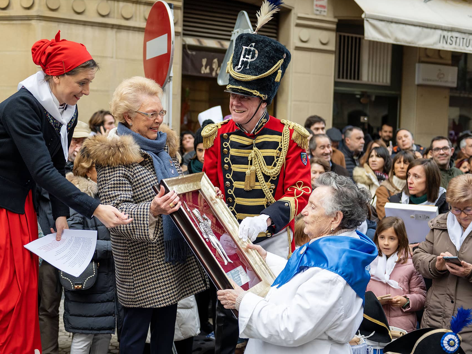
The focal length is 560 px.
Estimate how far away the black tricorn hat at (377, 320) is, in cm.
365.2
